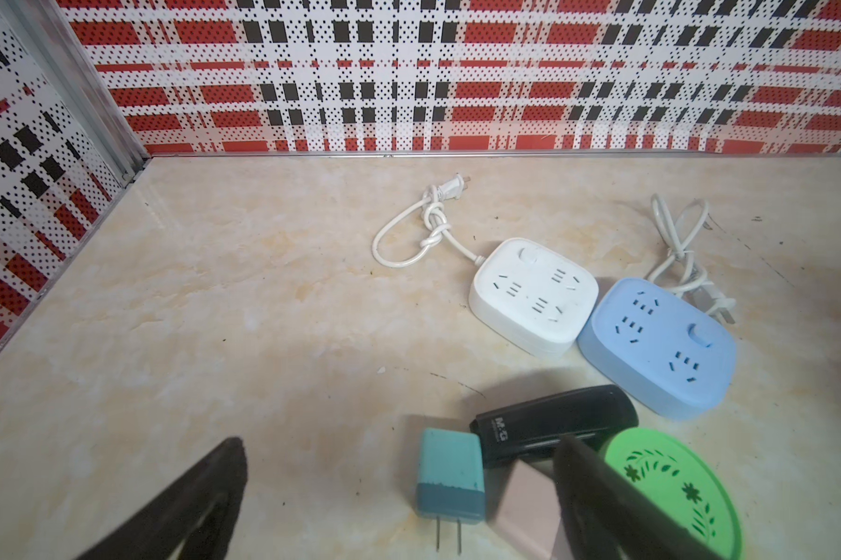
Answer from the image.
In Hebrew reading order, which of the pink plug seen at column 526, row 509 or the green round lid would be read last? the pink plug
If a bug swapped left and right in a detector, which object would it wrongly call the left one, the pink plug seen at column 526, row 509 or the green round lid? the green round lid
